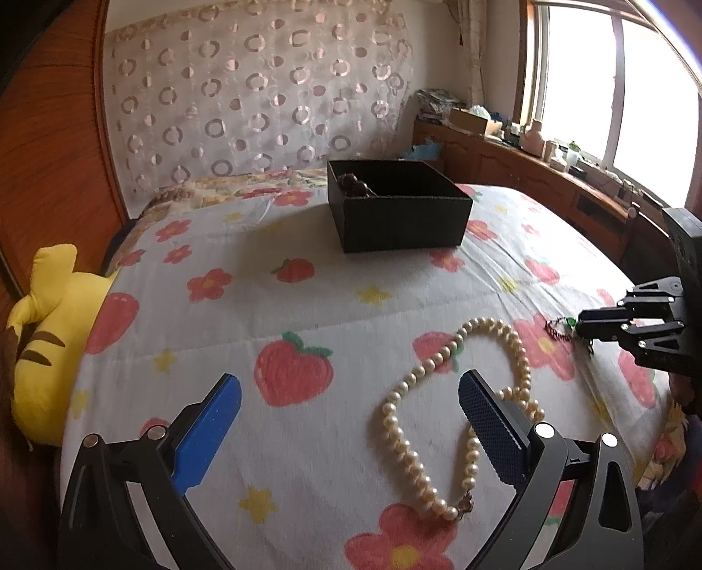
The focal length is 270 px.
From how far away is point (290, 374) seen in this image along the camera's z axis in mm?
155

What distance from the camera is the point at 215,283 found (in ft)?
0.717

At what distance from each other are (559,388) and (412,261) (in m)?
0.171

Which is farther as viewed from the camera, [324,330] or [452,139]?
[452,139]

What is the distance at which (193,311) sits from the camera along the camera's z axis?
19.2cm

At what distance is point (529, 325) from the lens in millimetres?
190

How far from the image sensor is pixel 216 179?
118.3cm

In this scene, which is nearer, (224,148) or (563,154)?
(563,154)

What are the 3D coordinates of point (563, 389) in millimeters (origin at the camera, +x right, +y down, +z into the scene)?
(156, 73, 142)

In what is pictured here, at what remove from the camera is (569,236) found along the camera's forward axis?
13.19 inches

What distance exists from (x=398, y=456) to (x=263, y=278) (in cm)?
17.3

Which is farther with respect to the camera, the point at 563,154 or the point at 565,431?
the point at 563,154

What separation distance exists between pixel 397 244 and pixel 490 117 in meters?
1.856

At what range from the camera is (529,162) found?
1157 millimetres

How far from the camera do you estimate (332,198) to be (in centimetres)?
29.2

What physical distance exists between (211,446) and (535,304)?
0.861 feet

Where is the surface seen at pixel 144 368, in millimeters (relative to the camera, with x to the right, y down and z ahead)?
(-149, 58, 146)
